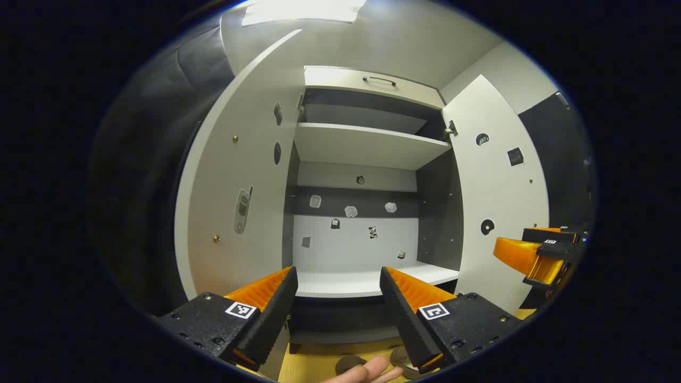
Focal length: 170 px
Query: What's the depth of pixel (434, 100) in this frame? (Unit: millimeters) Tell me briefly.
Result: Depth: 445 millimetres.
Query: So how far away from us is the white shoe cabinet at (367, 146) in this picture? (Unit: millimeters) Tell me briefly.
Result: 503 millimetres, roughly.
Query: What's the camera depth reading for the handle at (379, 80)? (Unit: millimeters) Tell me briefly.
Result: I'd estimate 455 millimetres.
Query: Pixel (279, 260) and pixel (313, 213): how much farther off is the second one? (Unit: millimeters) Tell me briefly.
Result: About 336 millimetres.
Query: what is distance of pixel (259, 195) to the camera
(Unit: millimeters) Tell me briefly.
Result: Around 198 millimetres.
